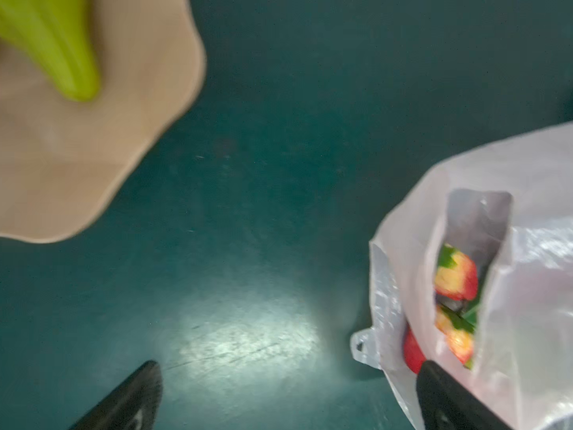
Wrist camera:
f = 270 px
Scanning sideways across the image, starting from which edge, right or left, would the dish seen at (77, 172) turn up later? Right
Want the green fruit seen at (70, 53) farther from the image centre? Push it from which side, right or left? Right
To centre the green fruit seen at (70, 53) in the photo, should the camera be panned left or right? Left
